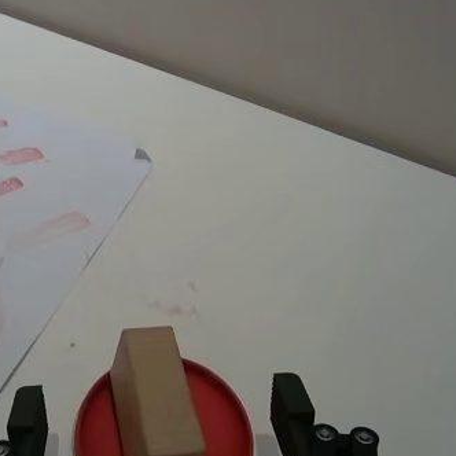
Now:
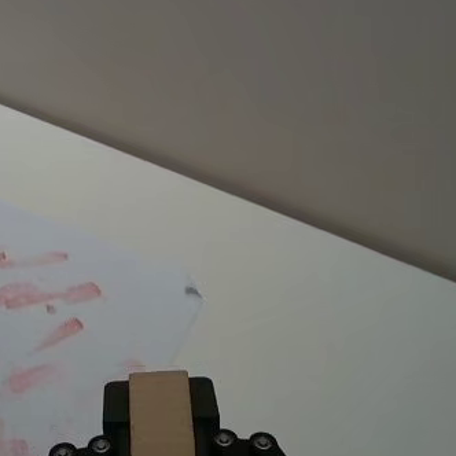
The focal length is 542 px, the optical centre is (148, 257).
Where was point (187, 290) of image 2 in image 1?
[136, 154]
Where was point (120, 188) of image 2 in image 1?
[65, 67]
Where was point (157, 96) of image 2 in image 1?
out of view
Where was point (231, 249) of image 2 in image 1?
[183, 123]
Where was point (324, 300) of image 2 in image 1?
[279, 169]
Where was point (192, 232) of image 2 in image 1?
[142, 107]
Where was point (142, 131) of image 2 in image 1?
[89, 13]
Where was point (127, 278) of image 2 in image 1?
[71, 143]
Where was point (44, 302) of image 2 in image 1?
out of view
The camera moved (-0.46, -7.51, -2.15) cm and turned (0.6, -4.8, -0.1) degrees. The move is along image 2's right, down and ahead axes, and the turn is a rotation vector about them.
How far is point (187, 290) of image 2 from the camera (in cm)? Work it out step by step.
Same point in image 1: (136, 154)
Lens distortion: small
Without the rotation = (136, 154) rotated by (-0.6, 4.8, 0.1) degrees = (182, 160)
Disparity in y = 160 − 290 = -130 px
Pixels from centre = 160 − 257 = -97 px
Depth = (focal length × move down − pixels from centre × move ahead) / disparity = (542 × (-7.51) − (-97) × (-2.15)) / (-130) = (-4070.42 − 208.55) / (-130) = -4278.97 / (-130) = 32.9 cm
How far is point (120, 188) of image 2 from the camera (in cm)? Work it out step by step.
Same point in image 1: (65, 67)
Lens distortion: small
Without the rotation = (65, 67) rotated by (-0.6, 4.8, 0.1) degrees = (112, 75)
Disparity in y = 75 − 188 = -113 px
Pixels from centre = 75 − 257 = -182 px
Depth = (focal length × move down − pixels from centre × move ahead) / disparity = (542 × (-7.51) − (-182) × (-2.15)) / (-113) = (-4070.42 − 391.3) / (-113) = -4461.72 / (-113) = 39.5 cm
